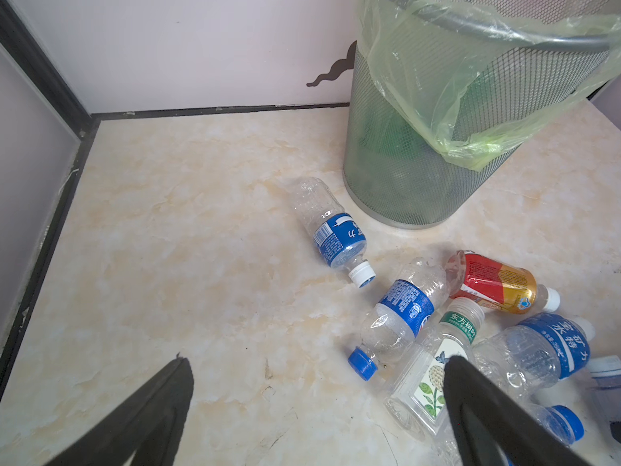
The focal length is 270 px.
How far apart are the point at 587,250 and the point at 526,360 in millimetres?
270

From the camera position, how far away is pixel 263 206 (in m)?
0.438

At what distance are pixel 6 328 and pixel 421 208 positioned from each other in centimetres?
59.2

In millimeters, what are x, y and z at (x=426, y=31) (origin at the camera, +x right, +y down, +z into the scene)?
(87, -142, 194)

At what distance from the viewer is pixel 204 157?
48.1 centimetres

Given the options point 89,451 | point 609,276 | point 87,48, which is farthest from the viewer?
point 87,48

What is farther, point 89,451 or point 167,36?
point 167,36

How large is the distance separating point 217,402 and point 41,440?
0.573 feet

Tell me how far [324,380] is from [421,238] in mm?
245

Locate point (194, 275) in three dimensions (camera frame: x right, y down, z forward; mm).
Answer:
(-161, 55, 378)

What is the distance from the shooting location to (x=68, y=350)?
329 millimetres

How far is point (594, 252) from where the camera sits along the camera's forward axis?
0.425m

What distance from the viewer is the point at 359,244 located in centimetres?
35.1

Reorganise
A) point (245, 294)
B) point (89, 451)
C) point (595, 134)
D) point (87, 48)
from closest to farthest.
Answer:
1. point (89, 451)
2. point (245, 294)
3. point (87, 48)
4. point (595, 134)

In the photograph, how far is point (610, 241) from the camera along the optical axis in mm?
437

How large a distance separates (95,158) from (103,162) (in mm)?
19

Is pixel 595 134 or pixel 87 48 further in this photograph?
pixel 595 134

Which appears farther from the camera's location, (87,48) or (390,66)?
(87,48)

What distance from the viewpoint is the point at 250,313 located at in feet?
1.174

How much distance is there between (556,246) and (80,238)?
0.735 metres

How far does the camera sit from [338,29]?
19.37 inches

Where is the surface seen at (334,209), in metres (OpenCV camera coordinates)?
(0.034, -0.032, 0.372)

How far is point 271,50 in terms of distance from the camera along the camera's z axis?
1.641 feet
